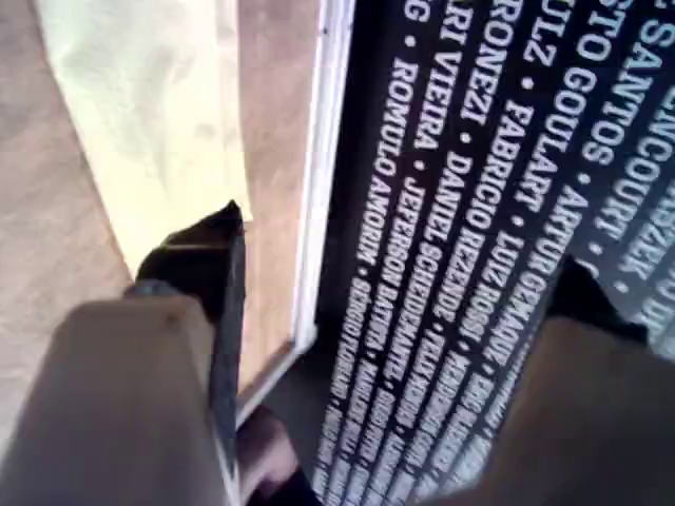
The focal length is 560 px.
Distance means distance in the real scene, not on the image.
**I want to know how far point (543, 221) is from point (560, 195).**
About 1.4 in

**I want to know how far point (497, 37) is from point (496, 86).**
About 1.8 in

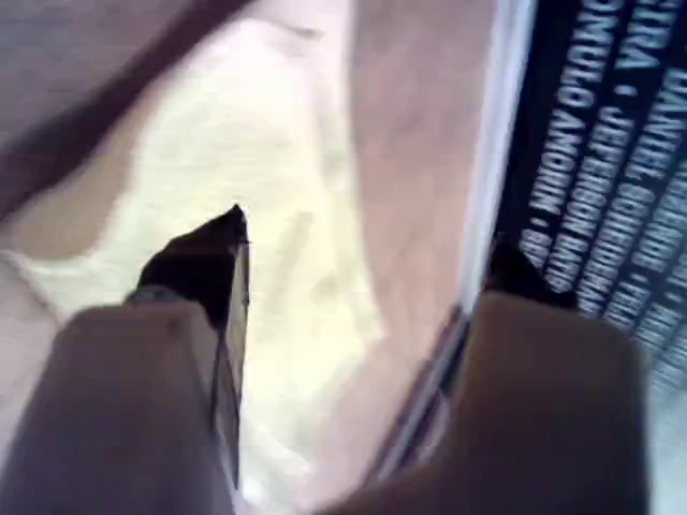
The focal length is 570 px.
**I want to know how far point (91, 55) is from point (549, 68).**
About 21.2 in

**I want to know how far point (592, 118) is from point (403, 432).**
About 17.6 in

